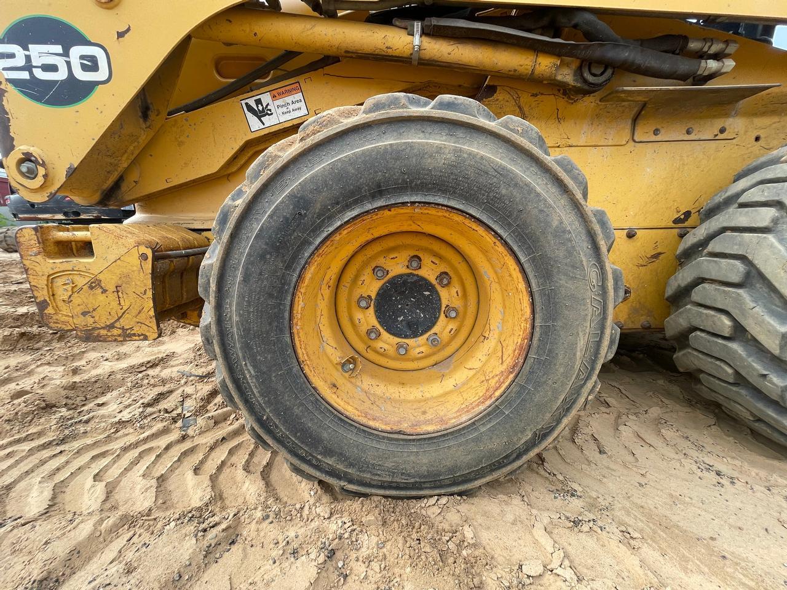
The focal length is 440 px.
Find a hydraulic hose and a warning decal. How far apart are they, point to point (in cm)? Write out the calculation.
Hydraulic hose: pixel (585, 49), depth ≈ 94.8 cm
Warning decal: pixel (275, 107), depth ≈ 111.1 cm
Offset across the image ≈ 71.6 cm
Depth offset = 111.1 - 94.8 = 16.3 cm
Distance = sqrt(offset across the image^2 + depth offset^2) = sqrt(71.6^2 + 16.3^2) = 73.4 cm
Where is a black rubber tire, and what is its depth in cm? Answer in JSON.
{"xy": [370, 182], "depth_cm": 77.6}
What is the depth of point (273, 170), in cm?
77.1
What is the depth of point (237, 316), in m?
0.78
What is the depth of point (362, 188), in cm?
77.8
